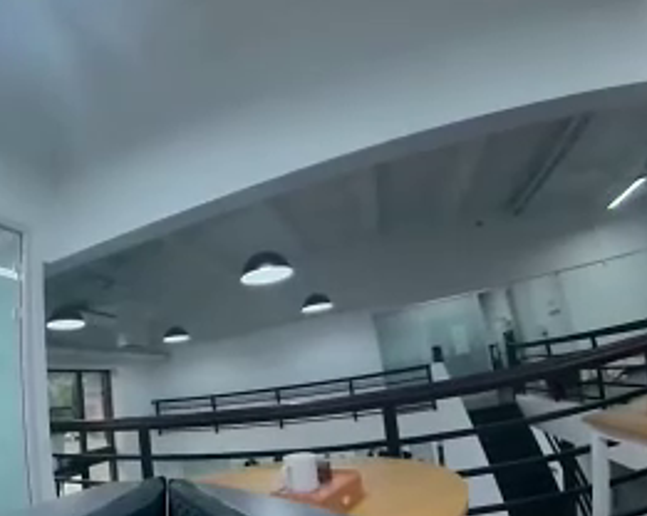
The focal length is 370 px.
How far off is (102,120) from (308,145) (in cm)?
160.2

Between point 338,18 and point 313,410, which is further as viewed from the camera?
point 338,18

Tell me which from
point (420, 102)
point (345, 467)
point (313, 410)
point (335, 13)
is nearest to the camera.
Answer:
point (345, 467)

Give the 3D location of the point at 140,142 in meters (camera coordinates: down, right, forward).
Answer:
(-0.796, -1.145, 2.222)

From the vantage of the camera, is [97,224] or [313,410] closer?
[313,410]

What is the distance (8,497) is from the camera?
143.0 centimetres

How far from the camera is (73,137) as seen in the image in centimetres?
239.0

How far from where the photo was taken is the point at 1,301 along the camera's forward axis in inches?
70.30

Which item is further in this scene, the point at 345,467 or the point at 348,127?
the point at 348,127

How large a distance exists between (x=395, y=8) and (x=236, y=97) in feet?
3.528

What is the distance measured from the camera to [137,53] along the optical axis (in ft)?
7.770

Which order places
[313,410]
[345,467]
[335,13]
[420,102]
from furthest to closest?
[335,13]
[420,102]
[313,410]
[345,467]

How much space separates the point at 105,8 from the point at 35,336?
7.330 ft

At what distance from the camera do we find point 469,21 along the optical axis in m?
2.026

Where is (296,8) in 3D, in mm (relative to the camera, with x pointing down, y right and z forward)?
(-1593, -71, 2274)

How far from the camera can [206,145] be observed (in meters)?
2.099

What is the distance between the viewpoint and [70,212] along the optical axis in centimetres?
218.5

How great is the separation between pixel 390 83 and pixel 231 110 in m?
0.889

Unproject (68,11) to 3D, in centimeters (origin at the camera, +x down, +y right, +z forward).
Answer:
(-169.1, -147.3, 183.6)

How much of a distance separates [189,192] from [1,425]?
1.919 metres

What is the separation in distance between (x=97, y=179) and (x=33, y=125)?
81.0 cm

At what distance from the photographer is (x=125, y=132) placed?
7.473 ft

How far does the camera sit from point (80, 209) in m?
2.166
